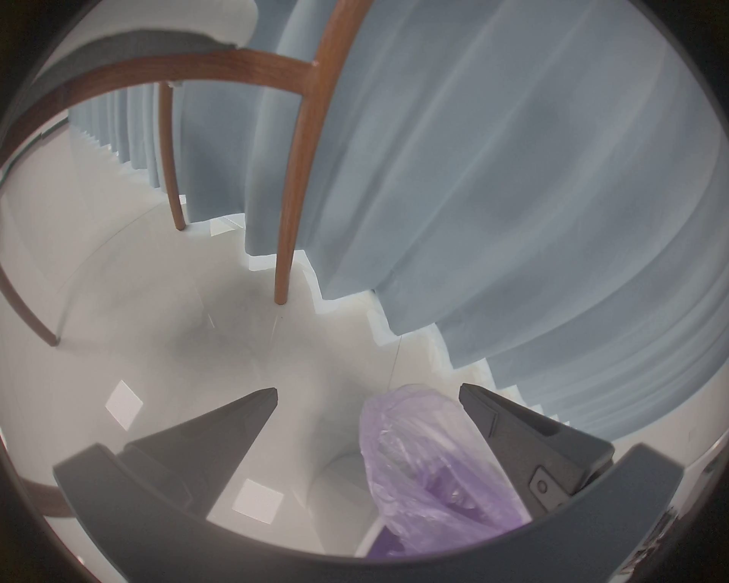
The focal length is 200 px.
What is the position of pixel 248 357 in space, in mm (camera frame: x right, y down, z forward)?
(-211, 119, 316)

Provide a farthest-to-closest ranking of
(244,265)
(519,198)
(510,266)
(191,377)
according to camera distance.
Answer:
(244,265) > (510,266) > (191,377) > (519,198)

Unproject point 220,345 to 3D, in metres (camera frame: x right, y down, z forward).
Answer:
(-0.261, 0.097, 0.302)

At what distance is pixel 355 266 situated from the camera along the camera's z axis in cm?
35.1

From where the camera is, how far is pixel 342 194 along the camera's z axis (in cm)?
31.5

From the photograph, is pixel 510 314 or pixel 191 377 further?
pixel 510 314

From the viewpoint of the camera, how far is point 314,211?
37.0cm

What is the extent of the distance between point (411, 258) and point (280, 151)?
0.965 feet

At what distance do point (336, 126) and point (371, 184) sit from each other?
10.1cm

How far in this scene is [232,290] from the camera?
36.5 centimetres

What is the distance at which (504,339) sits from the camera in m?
0.35

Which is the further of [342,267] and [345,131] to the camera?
[342,267]

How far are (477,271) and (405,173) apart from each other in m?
0.17

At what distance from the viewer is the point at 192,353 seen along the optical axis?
0.881ft

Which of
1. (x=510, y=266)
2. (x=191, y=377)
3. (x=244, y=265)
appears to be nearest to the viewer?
(x=191, y=377)

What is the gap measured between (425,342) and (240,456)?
50.6cm

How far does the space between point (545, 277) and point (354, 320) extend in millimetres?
408

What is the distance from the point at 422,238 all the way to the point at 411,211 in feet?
0.28

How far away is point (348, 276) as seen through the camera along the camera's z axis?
0.37 metres

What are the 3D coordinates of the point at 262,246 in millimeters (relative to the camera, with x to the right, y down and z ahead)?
(-217, -96, 387)

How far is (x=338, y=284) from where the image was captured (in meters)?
0.38

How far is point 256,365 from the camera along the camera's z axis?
314 millimetres

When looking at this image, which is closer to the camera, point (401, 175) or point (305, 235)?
point (401, 175)
